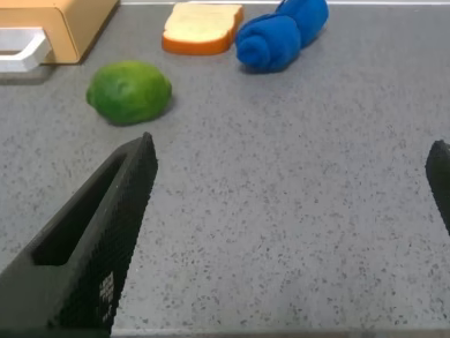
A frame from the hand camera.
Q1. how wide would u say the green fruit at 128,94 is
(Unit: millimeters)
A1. About 78 millimeters

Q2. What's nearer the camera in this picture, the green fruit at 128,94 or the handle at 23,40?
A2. The green fruit

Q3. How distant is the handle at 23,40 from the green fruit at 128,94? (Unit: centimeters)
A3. About 19.1 centimeters

